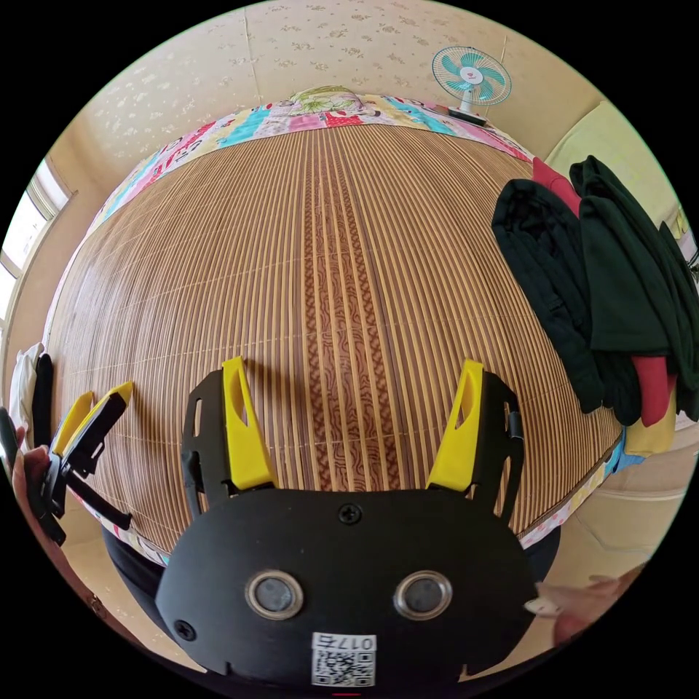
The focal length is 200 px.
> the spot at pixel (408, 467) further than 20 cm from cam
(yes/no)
No
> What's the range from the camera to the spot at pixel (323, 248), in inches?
6.8 in
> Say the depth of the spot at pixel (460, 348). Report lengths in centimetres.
14.4 cm
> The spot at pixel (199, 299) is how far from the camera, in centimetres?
16.0 cm
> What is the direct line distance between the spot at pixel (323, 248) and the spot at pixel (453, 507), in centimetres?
19.9 cm
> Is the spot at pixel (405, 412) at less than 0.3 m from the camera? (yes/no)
Yes
